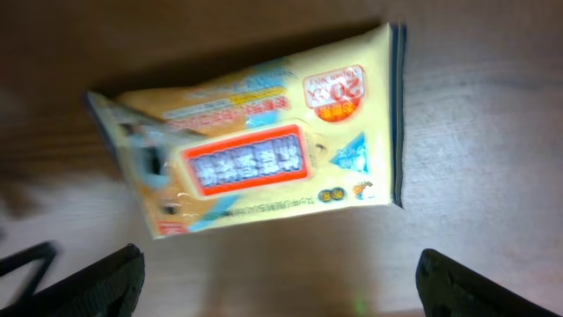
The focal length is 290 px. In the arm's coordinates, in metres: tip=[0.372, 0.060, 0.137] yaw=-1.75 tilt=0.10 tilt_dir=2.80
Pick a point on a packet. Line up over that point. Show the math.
Packet: pixel (265, 144)
Where the gripper would land: (282, 127)
Gap right in the image ≈ -0.012 m
Gap up in the image ≈ -0.013 m
Image right, in the arm's axes = (cos(yaw), sin(yaw)) = (cos(-1.75), sin(-1.75)) = (-0.178, -0.984)
Image up, in the arm's axes = (-sin(yaw), cos(yaw)) = (0.984, -0.178)
Move = gap right × image right + gap up × image up = -0.012 × (-0.178, -0.984) + (-0.013) × (0.984, -0.178) = (-0.011, 0.014) m
Goal = tip + move = (0.372, 0.060) + (-0.011, 0.014) = (0.361, 0.074) m
Length of the move = √((-0.011)² + 0.014²) = 0.018 m
Lined up already (within 0.02 m)? 0.018 < 0.02, so yes
